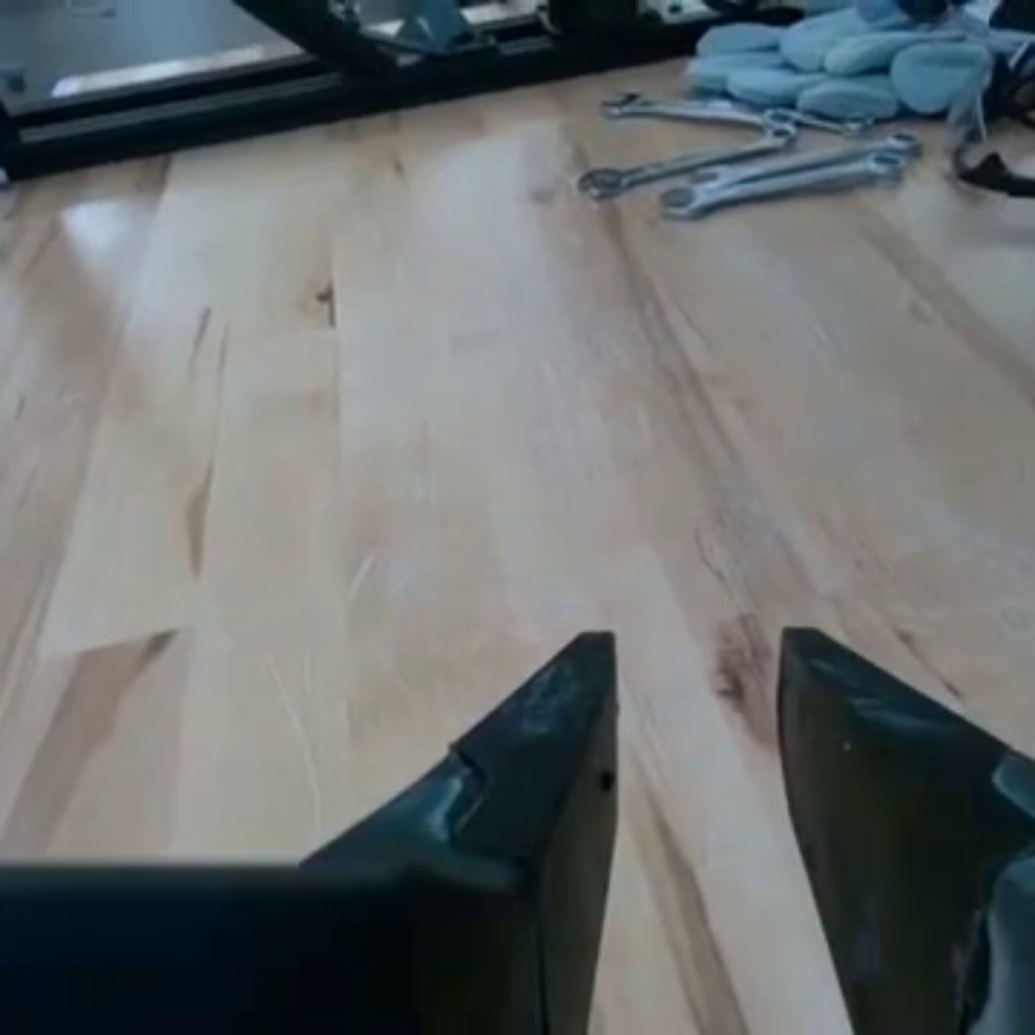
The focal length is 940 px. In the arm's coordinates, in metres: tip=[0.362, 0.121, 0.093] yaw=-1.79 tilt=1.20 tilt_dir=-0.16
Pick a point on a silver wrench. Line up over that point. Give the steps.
Silver wrench: pixel (898, 145)
Going straight down, the gripper lands at: (745, 1012)
Gap right in the image ~ 0.108 m
Gap up in the image ~ 0.377 m
Image right, in the arm's axes = (cos(yaw), sin(yaw)) = (cos(-1.79), sin(-1.79)) = (-0.217, -0.976)
Image up, in the arm's axes = (-sin(yaw), cos(yaw)) = (0.976, -0.217)
Move = gap right * image right + gap up * image up = 0.108 * (-0.217, -0.976) + 0.377 * (0.976, -0.217) = (0.345, -0.187) m
Target = tip + move = (0.362, 0.121) + (0.345, -0.187) = (0.707, -0.066) m
Length of the move = sqrt(0.345**2 + (-0.187)**2) = 0.392 m
Lined up already (within 0.02 m)? 0.392 >= 0.02, so no
